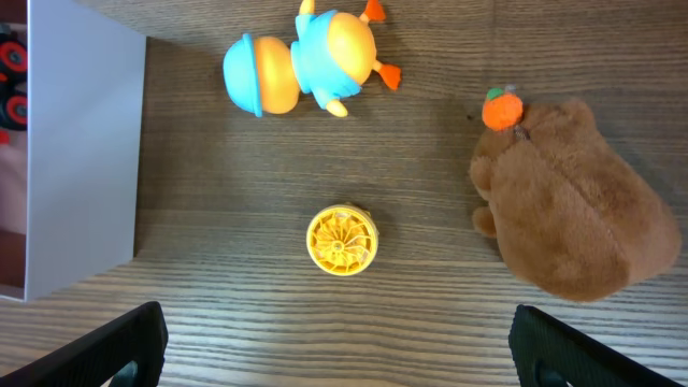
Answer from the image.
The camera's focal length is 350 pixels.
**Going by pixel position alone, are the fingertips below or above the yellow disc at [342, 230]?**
below

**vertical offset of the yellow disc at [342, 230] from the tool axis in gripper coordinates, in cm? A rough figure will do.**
down: 6

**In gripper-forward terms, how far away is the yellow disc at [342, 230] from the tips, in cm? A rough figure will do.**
14

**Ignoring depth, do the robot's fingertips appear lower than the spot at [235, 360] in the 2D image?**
no

